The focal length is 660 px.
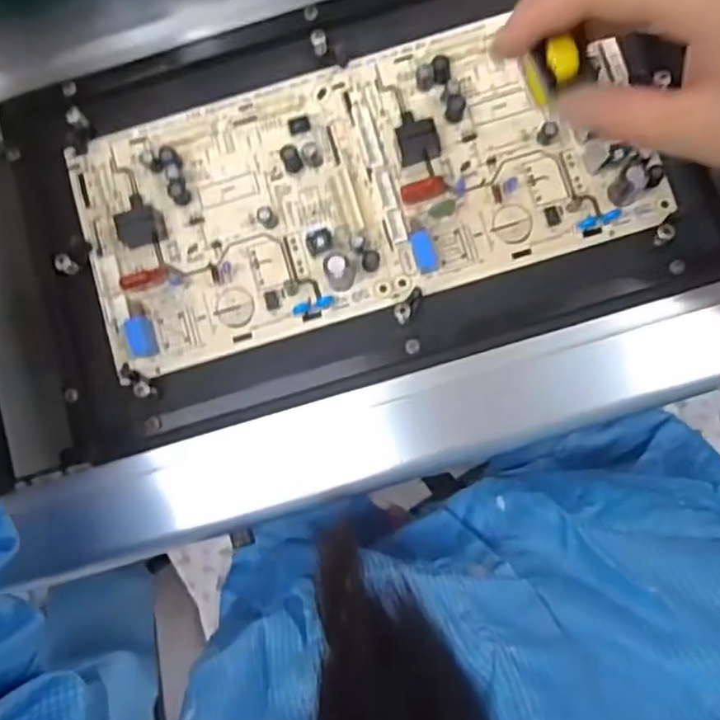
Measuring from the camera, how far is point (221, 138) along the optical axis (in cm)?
34.6

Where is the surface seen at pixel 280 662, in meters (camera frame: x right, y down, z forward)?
(-0.034, 0.128, 0.277)

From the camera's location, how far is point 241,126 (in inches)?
13.62

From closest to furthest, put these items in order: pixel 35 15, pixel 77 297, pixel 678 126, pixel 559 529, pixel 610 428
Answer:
pixel 678 126 → pixel 559 529 → pixel 77 297 → pixel 35 15 → pixel 610 428

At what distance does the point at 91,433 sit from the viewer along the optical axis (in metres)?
0.327

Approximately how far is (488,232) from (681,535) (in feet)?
0.542

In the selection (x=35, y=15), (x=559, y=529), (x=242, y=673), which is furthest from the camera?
(x=35, y=15)

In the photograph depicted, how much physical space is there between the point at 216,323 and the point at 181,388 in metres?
0.036

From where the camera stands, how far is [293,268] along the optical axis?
33.5 cm

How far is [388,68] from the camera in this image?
0.345 m

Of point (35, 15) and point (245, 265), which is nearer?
point (245, 265)

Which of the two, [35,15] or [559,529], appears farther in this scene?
[35,15]

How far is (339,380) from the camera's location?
0.334 meters

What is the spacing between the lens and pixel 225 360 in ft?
1.085

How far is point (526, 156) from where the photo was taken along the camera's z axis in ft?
1.097

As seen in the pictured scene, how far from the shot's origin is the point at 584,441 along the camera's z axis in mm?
522

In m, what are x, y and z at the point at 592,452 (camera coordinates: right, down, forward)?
(0.180, 0.071, 0.508)

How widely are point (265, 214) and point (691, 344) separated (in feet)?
1.287

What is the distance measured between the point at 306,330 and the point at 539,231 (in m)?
0.126

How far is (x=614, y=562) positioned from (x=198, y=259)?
24.2 cm

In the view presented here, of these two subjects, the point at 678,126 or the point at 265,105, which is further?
the point at 265,105

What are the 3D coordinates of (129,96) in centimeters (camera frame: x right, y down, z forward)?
(-12.4, -14.2, 35.8)

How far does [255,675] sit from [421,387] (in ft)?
1.252
